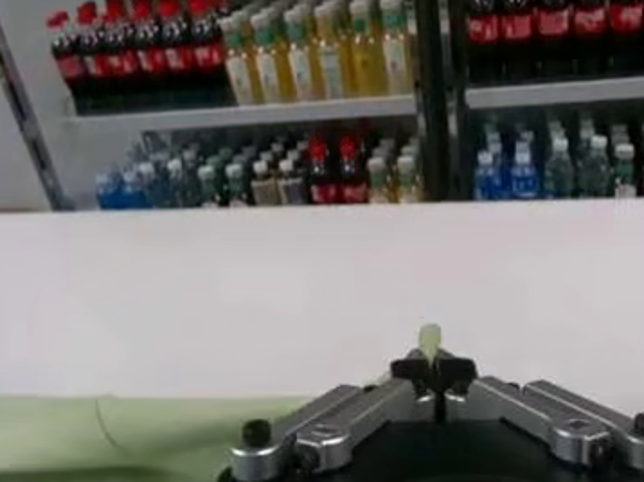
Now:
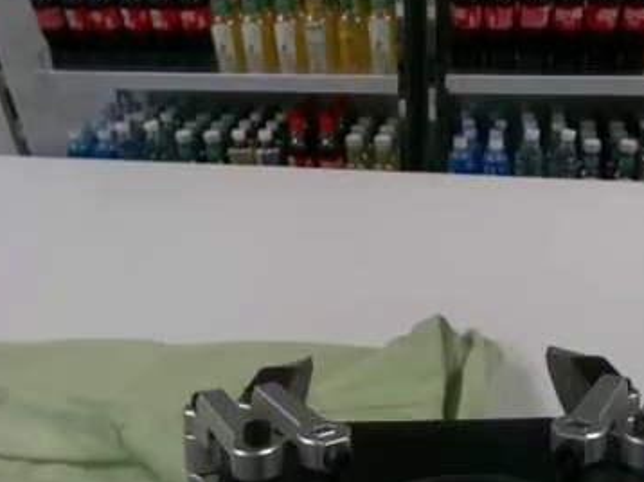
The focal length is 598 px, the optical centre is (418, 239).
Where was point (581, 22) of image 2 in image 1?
[604, 23]
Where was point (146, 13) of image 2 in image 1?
[162, 53]
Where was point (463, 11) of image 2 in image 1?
[478, 23]
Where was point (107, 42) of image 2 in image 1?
[127, 85]
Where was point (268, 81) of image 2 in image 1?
[287, 111]
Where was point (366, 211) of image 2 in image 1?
[375, 251]
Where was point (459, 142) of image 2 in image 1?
[484, 158]
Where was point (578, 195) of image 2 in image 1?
[609, 216]
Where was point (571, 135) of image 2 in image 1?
[601, 142]
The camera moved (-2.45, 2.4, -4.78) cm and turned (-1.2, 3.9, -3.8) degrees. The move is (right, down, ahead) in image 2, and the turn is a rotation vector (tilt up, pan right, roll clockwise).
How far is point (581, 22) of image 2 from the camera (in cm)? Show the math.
Match in image 1: (604, 23)
Lens distortion: small
Without the rotation = (604, 23) rotated by (1.2, -3.9, 3.8) degrees = (575, 24)
Parallax in x = 575 - 581 = -6 px, too small to triangulate
Depth by eye: about 125.5 cm
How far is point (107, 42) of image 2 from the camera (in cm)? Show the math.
Match in image 1: (127, 85)
Lens distortion: small
Without the rotation = (127, 85) rotated by (1.2, -3.9, 3.8) degrees = (85, 45)
Parallax in x = 85 - 107 = -22 px
Pixels from centre = 85 - 418 = -333 px
Depth = (focal length * move right - pixels from centre * move ahead) / parallax = (598 * (-2.45) - (-333) * (-4.78)) / (-22) = (-1465.1 - 1591.74) / (-22) = -3056.84 / (-22) = 138.9 cm
